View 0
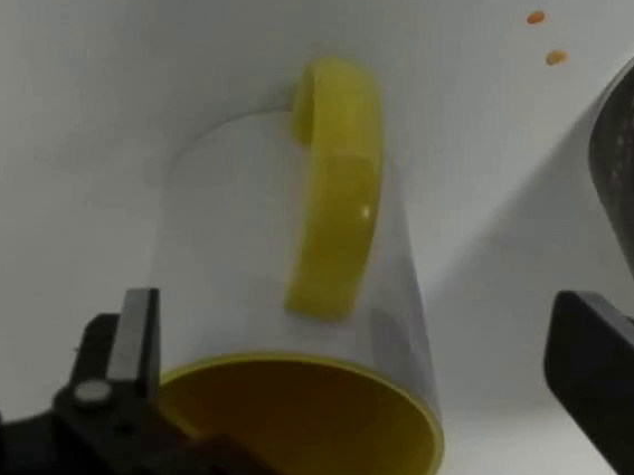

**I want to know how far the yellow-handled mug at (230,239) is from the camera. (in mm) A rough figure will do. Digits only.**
198

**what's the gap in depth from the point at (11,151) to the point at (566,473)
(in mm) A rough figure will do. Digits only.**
140

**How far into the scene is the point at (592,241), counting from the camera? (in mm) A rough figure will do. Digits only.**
281

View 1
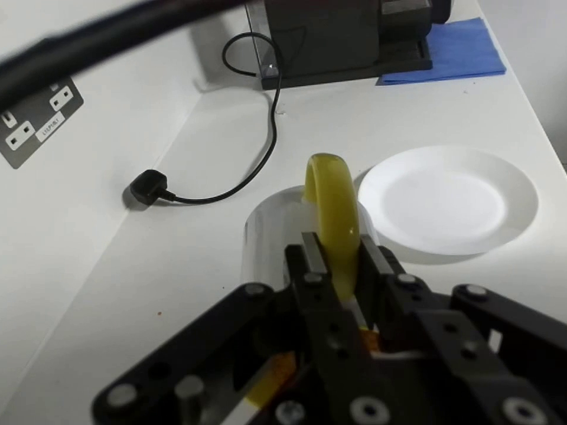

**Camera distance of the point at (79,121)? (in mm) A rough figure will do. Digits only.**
505

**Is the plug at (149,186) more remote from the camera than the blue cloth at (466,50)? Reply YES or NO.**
NO

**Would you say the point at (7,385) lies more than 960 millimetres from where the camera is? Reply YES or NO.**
NO

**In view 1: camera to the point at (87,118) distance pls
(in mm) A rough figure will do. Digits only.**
519

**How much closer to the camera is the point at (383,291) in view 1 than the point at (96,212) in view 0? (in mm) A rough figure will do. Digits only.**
136

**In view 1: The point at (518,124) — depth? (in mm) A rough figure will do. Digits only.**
582

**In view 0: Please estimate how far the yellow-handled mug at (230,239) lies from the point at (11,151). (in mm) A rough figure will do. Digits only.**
97

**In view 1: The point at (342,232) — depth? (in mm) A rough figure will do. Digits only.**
155

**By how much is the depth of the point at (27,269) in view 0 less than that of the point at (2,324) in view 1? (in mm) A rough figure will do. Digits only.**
110

